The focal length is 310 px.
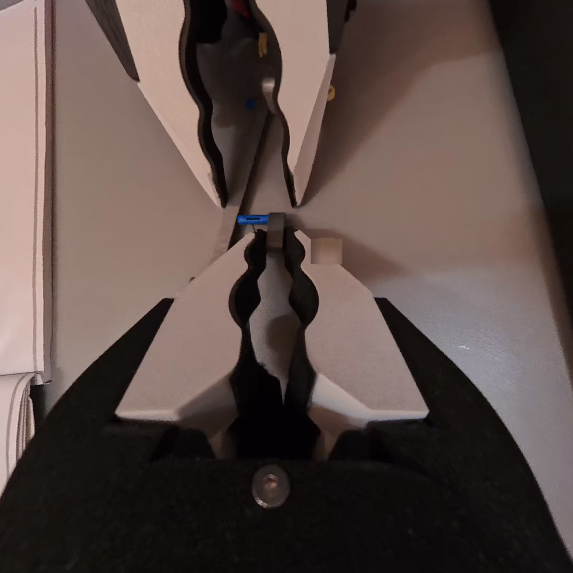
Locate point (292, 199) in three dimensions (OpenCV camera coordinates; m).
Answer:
(0.002, -0.045, 0.153)

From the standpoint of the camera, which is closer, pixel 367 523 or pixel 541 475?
pixel 367 523

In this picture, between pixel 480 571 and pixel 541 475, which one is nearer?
pixel 480 571

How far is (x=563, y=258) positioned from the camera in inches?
5.14

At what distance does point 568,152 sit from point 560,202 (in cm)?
2.0

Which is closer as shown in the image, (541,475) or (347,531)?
(347,531)

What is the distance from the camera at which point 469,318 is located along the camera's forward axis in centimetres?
13.8

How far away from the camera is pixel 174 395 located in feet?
0.224

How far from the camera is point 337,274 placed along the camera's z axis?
0.349 feet

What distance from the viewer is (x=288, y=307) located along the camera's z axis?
6.02 inches

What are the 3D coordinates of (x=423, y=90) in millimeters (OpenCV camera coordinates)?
(69, -99, 153)

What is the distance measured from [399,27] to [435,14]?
1.8 centimetres

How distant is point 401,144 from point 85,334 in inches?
7.74

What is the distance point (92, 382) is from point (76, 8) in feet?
0.915

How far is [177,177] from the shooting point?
17.3cm

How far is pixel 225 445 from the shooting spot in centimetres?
15.0

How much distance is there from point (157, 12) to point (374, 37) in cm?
11.6

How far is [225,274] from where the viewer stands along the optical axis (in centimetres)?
10.6

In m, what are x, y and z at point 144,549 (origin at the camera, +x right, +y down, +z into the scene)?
(-0.020, 0.036, 0.044)

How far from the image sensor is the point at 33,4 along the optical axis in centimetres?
20.6

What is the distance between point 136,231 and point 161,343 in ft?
0.386
